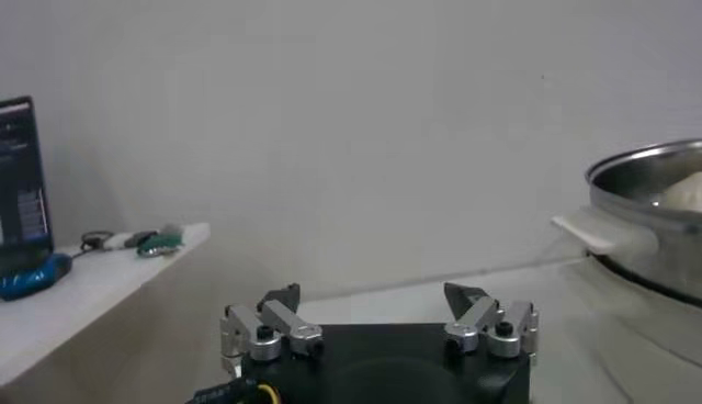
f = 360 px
<question>camera to the point at (545, 144) distance pls
[a] 0.250 meters
[b] 0.606 meters
[c] 0.389 meters
[d] 0.942 meters</question>
<answer>[b] 0.606 meters</answer>
<question>Estimate the camera's range to the point at (36, 187).
[a] 0.564 meters
[b] 1.126 meters</question>
<answer>[a] 0.564 meters</answer>
<question>i need the depth for the point at (353, 74)
[a] 0.126 meters
[b] 0.212 meters
[c] 0.356 meters
[d] 0.597 meters</question>
<answer>[d] 0.597 meters</answer>
<question>At what distance from the camera does the point at (426, 121) appear?
[a] 0.143 meters
[b] 0.609 meters
[c] 0.375 meters
[d] 0.231 meters</question>
<answer>[b] 0.609 meters</answer>
<question>What distance separates the point at (495, 250) from the camera?
[a] 0.156 meters
[b] 0.320 meters
[c] 1.344 meters
[d] 0.656 meters</question>
<answer>[d] 0.656 meters</answer>
<question>What's the camera depth reading for the point at (13, 180)?
[a] 0.290 meters
[b] 0.148 meters
[c] 0.569 meters</question>
<answer>[c] 0.569 meters</answer>
